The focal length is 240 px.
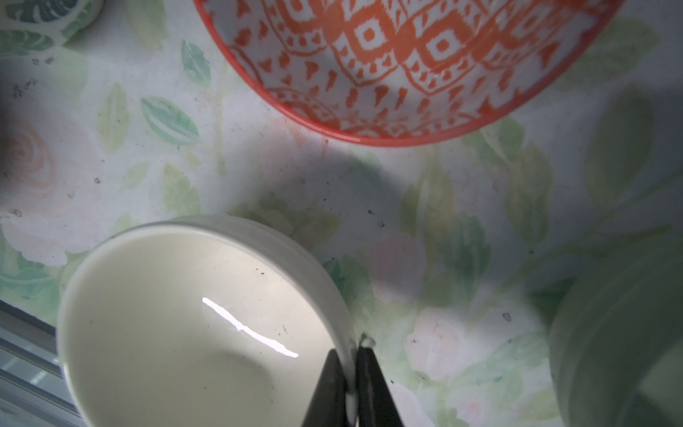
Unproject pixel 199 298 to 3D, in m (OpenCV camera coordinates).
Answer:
(-0.077, 0.038, 0.127)

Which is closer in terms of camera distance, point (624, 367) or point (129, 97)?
point (624, 367)

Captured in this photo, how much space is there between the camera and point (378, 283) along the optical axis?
13.6 cm

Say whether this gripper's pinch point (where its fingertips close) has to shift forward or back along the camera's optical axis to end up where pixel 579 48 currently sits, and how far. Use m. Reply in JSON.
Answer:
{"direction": "back", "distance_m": 0.037}

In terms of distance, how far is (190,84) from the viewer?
12.6 centimetres

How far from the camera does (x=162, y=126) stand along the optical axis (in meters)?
0.133

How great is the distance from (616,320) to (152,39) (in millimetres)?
224

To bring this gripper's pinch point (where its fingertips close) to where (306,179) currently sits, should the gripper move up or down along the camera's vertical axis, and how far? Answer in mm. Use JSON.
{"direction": "up", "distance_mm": 71}

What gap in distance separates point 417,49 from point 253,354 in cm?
16.4

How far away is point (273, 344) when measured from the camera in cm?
13.7

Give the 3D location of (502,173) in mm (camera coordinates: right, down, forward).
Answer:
(77, -21, 116)

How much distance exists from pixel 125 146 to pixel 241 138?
0.071 meters

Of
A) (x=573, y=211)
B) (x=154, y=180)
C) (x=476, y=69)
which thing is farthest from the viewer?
(x=154, y=180)

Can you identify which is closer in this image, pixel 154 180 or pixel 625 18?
pixel 625 18

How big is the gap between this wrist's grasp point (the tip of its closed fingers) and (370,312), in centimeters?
4.7

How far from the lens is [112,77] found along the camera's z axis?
0.130 metres

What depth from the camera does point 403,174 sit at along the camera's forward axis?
0.401ft

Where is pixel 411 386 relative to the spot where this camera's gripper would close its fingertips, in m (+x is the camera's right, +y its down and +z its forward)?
(0.041, 0.045, 0.052)

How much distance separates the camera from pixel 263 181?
13.3 cm

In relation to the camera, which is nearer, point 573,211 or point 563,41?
point 563,41

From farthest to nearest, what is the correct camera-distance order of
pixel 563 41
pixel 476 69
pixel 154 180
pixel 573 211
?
pixel 154 180, pixel 573 211, pixel 476 69, pixel 563 41

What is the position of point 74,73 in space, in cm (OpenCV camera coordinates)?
(-14.8, -7.5, 13.2)

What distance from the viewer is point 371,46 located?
103 mm

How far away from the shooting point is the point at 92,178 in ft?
0.477

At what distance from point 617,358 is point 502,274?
55 mm

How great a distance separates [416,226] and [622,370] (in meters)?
0.081

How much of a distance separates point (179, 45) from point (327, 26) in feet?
0.266
